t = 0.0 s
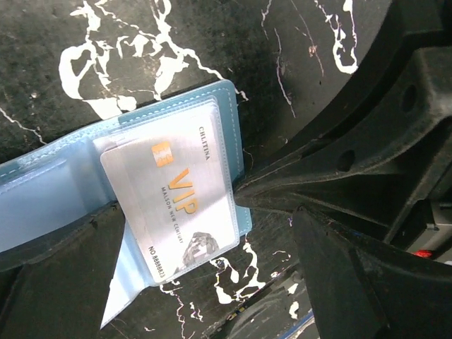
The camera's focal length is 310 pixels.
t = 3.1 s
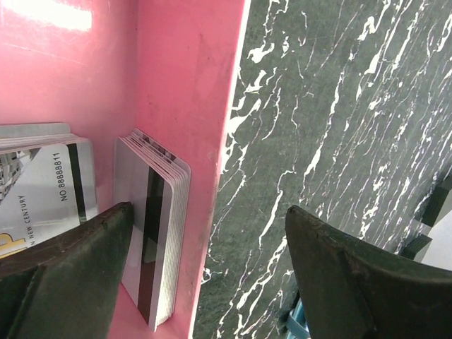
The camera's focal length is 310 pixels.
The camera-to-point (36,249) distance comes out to 8.5 cm.
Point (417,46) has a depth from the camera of 34.3 cm.
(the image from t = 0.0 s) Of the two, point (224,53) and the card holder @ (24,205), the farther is point (224,53).
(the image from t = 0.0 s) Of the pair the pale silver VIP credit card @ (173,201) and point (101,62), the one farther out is the pale silver VIP credit card @ (173,201).
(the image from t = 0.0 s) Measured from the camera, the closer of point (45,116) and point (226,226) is point (45,116).
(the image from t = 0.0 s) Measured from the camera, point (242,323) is 26.5 cm away.
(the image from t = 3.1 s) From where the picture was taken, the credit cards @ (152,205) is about 12.9 cm away.
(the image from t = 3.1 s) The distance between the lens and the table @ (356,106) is 31.0 cm.
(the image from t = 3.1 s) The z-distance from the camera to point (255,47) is 19.5 cm.
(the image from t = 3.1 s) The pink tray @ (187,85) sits 11.6 cm from the camera.
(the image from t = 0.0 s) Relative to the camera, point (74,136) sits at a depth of 12.6 cm.
